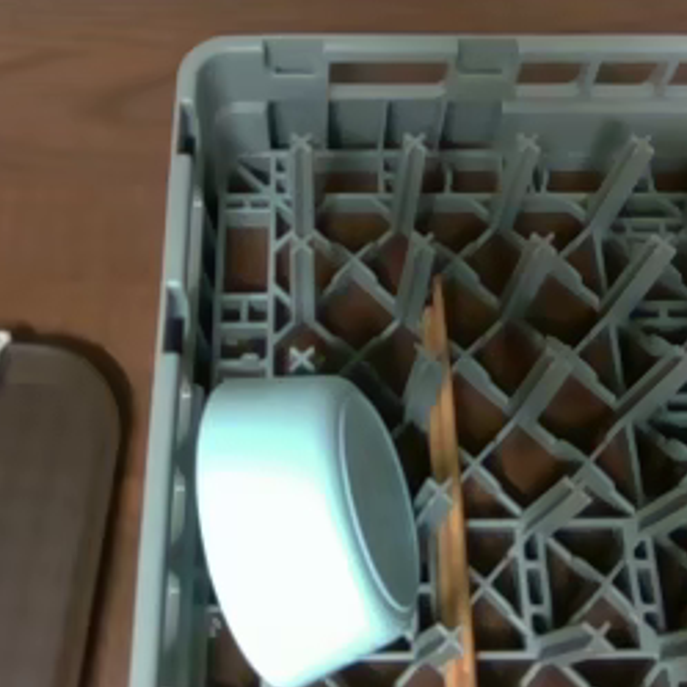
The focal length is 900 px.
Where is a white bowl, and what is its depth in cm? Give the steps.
Location: (304, 500)
Opposite edges: (277, 379), (335, 669)
Span in pixels = √((335 - 277)² + (669 - 379)²) = 296 px
True span ≈ 10.2 cm
Depth = focal length × true span / span in pixels = 900 × 10.2 / 296 = 31.0 cm
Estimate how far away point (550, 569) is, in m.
0.40
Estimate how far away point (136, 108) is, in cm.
54.1
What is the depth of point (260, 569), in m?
0.30
